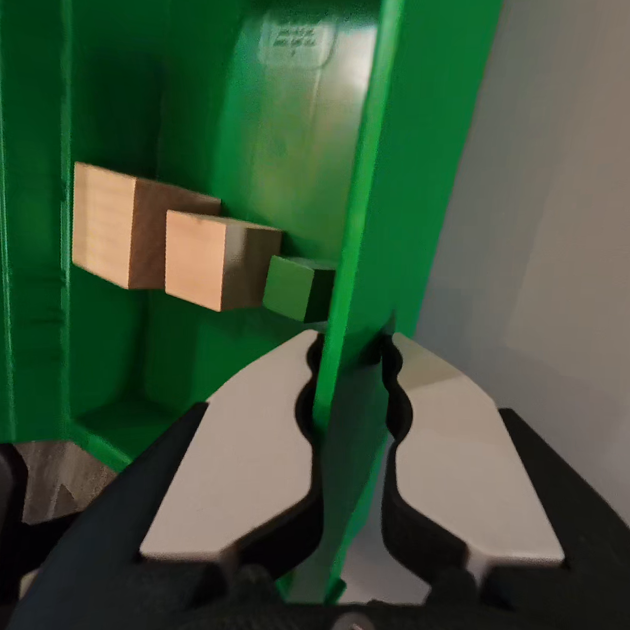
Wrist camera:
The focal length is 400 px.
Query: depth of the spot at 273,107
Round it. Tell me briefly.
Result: Close to 21 centimeters.
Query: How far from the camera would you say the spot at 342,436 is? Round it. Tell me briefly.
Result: It's roughly 12 centimeters from the lens.
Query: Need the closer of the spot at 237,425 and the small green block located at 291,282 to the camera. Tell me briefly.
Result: Closer: the spot at 237,425
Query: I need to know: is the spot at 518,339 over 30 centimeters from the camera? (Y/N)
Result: N
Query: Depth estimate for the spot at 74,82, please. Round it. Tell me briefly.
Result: The spot at 74,82 sits about 22 centimeters away.
